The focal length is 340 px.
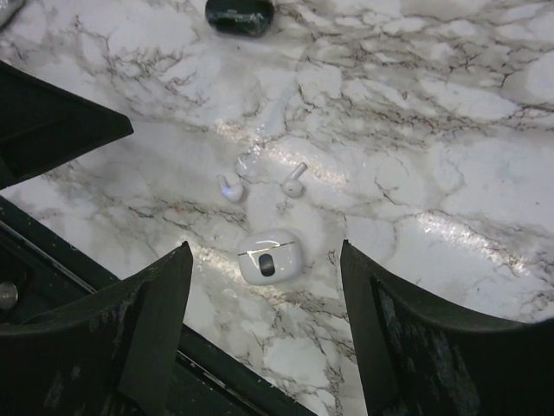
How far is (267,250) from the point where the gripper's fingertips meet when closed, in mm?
134

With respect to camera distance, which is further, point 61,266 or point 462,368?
point 61,266

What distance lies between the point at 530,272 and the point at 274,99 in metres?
0.254

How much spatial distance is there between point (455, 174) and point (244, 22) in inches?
8.95

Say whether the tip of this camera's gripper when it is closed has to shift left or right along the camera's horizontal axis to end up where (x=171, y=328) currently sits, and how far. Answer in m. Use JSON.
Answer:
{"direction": "left", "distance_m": 0.032}

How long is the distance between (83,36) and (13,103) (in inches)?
9.67

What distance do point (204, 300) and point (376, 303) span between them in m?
0.249

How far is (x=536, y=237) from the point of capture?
0.258m

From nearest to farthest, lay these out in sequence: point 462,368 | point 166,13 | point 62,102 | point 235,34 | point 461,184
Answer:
point 462,368 < point 62,102 < point 461,184 < point 235,34 < point 166,13

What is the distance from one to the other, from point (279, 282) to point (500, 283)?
0.174 meters

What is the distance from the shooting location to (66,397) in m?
0.065

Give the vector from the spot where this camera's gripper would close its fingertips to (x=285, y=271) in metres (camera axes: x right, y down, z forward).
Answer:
(0.011, 0.031, 0.131)

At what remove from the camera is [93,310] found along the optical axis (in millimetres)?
81

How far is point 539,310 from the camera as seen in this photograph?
25.3 centimetres

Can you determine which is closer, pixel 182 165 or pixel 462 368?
pixel 462 368

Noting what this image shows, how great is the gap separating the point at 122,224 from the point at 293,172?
182 millimetres

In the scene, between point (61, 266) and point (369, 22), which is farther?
point (61, 266)

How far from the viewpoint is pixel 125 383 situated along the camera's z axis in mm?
85

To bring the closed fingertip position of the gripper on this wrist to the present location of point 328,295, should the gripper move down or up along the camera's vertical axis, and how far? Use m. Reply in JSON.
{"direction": "down", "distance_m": 0.054}

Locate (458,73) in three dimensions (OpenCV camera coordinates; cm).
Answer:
(14.9, -11.4, 28.1)

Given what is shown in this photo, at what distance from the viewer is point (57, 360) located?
60 mm

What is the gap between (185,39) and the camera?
1.127 ft

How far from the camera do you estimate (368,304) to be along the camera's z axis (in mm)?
105

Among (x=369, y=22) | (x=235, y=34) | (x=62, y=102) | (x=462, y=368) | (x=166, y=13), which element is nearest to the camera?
(x=462, y=368)

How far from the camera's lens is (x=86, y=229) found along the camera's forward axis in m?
0.354

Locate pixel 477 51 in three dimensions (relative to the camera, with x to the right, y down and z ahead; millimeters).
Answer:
(164, -131, 279)

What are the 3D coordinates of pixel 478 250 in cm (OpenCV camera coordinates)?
(15.7, 3.2, 26.7)
